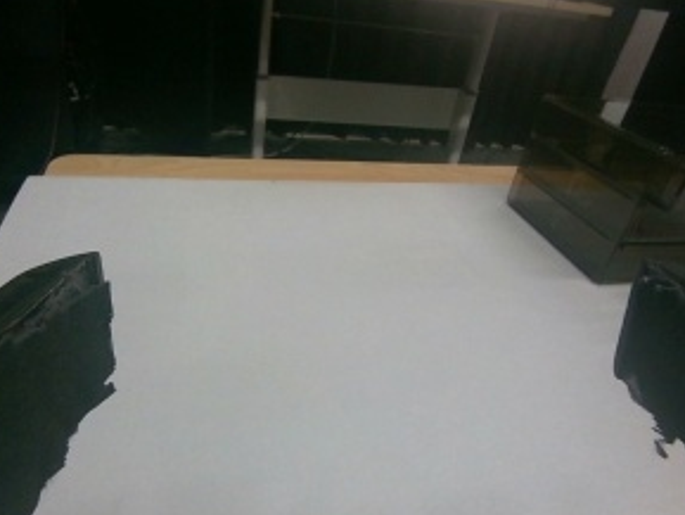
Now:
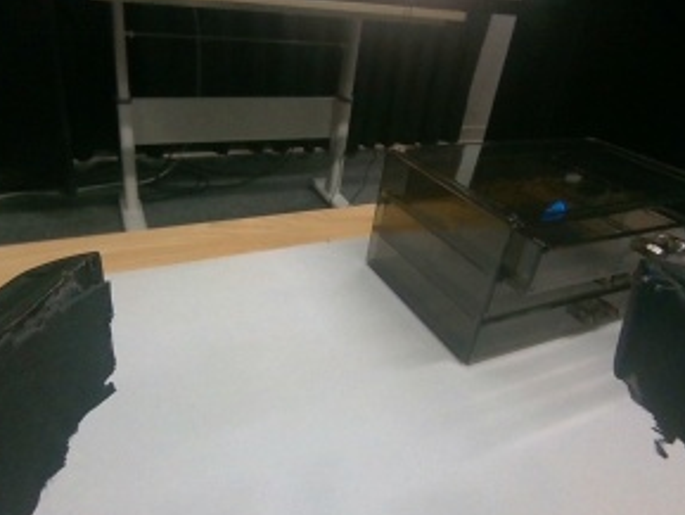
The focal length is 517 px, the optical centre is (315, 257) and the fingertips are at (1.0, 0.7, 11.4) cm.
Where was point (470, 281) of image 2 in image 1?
[612, 208]
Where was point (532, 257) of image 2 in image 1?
[678, 182]
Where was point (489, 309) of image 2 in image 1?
[628, 234]
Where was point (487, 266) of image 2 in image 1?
[630, 193]
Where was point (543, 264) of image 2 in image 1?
out of view
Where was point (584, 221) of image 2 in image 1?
out of view
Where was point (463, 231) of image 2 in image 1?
[609, 164]
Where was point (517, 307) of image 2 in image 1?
[654, 236]
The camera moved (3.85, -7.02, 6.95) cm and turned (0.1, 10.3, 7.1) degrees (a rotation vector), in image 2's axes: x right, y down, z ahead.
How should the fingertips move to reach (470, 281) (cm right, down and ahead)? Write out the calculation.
Same point in image 1: (612, 208)
Lens distortion: small
Corrected for the turn = (612, 208) rotated by (-0.1, -10.3, -7.1) degrees = (492, 185)
Disparity in y = 185 - 281 = -96 px
Pixels from centre = 185 - 257 = -72 px
Depth = (focal length * move down - pixels from centre * move ahead) / disparity = (517 * (-7.02) - (-72) * 6.95) / (-96) = (-3629.34 - (-500.4)) / (-96) = -3128.94 / (-96) = 32.6 cm
Right of the camera = (x - centre x) * depth / focal length = (470 - 315) * 32.6 / 517 = 9.8 cm
Down from the camera = (y - centre y) * depth / focal length = (281 - 257) * 32.6 / 517 = 1.5 cm
Offset = (right, down, depth) - fingertips = (9.8, 1.5, 32.6) - (1.0, 0.7, 11.4) = (8.8, 0.8, 21.2) cm
Between the fingers? no
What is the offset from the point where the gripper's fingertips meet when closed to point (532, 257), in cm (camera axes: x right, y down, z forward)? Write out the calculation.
Same point in image 1: (678, 182)
Lens distortion: small
Corrected for the turn = (678, 182) rotated by (-0.1, -10.3, -7.1) degrees = (543, 156)
Disparity in y = 156 - 257 = -101 px
Pixels from centre = 156 - 257 = -101 px
Depth = (focal length * move down - pixels from centre * move ahead) / disparity = (517 * (-7.02) - (-101) * 6.95) / (-101) = (-3629.34 - (-701.95)) / (-101) = -2927.39 / (-101) = 29.0 cm
Right of the camera = (x - centre x) * depth / focal length = (532 - 315) * 29.0 / 517 = 12.2 cm
Down from the camera = (y - centre y) * depth / focal length = (257 - 257) * 29.0 / 517 = 0.0 cm
Offset = (right, down, depth) - fingertips = (12.2, 0.0, 29.0) - (1.0, 0.7, 11.4) = (11.2, -0.7, 17.6) cm
Between the fingers? no
